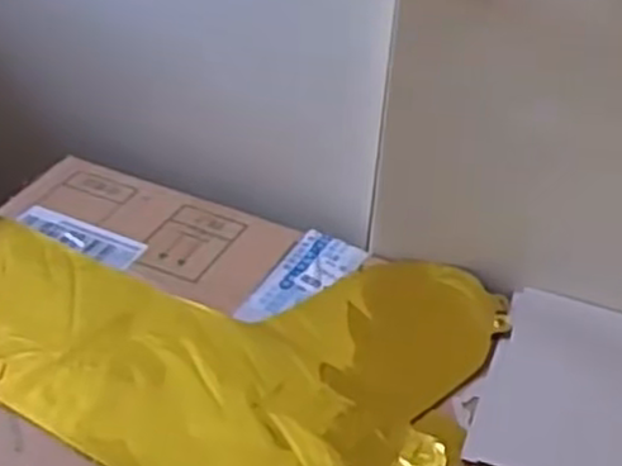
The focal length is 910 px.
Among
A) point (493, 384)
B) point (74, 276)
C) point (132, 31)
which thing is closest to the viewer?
point (493, 384)

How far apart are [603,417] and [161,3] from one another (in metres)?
0.59

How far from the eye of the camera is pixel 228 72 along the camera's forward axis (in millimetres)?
967

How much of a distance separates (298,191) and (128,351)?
1.511 feet

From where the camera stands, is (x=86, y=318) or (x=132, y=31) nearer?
(x=86, y=318)

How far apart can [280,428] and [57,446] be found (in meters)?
0.13

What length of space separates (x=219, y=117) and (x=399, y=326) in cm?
45.4

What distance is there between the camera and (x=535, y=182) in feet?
2.21

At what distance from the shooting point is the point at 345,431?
55.1 centimetres

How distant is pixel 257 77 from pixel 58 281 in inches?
15.35

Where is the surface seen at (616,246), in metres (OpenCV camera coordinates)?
(0.230, 0.010, 0.669)

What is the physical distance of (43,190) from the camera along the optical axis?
29.45 inches

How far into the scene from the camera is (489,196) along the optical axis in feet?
2.23

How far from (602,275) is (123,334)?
0.35 metres

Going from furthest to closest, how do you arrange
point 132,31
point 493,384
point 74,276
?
point 132,31 > point 74,276 > point 493,384

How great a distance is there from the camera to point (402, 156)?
0.67 m

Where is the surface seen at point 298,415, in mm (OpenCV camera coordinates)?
(-7, 110, 558)

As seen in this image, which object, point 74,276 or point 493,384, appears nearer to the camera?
point 493,384

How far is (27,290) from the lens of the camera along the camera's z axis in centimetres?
64.0

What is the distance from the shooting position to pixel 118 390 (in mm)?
570

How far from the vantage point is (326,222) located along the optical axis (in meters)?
1.03

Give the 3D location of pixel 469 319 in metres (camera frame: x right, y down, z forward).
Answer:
(0.110, 0.060, 0.628)

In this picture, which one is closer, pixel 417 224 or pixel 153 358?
pixel 153 358
